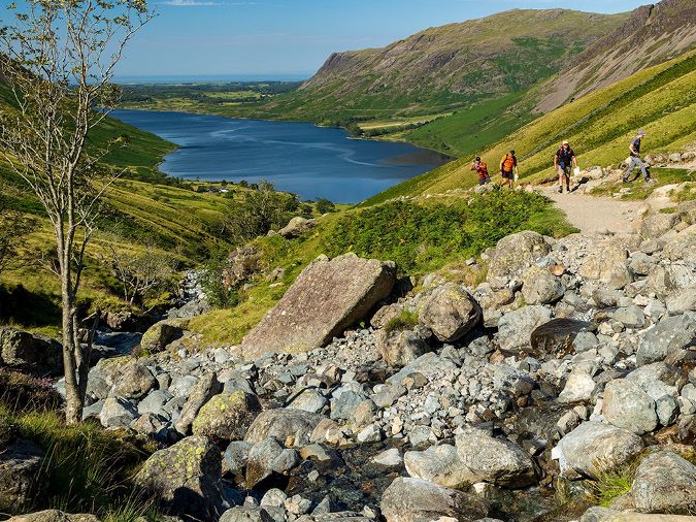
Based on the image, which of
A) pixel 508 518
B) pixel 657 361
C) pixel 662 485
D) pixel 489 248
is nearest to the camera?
pixel 662 485

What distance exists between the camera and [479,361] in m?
22.3

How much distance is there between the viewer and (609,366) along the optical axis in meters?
18.6

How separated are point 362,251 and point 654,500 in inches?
1112

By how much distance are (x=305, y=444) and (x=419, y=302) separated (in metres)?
10.7

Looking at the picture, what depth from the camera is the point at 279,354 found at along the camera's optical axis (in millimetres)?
29160

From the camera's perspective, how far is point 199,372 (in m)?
29.5

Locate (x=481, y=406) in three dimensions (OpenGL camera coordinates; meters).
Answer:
(4.60, -4.97, -19.04)

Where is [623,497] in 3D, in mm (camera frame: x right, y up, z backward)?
(5929, -5091, -11608)

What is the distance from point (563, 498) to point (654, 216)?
64.4 ft

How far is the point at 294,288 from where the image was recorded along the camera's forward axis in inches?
1263

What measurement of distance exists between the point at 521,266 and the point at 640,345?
9910mm

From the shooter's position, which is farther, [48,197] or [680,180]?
[680,180]

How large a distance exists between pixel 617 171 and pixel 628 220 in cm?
1232

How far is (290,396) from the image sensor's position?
2440 centimetres

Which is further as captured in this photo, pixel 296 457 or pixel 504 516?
pixel 296 457

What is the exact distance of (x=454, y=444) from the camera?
1684cm

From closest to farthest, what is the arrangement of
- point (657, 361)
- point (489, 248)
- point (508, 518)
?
1. point (508, 518)
2. point (657, 361)
3. point (489, 248)

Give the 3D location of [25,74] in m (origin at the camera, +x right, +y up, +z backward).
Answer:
(-9.00, 5.32, -17.52)

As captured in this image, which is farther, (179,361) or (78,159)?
(179,361)

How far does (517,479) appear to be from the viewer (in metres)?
14.6

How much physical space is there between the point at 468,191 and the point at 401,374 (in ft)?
87.3

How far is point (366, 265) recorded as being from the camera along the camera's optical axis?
30500mm
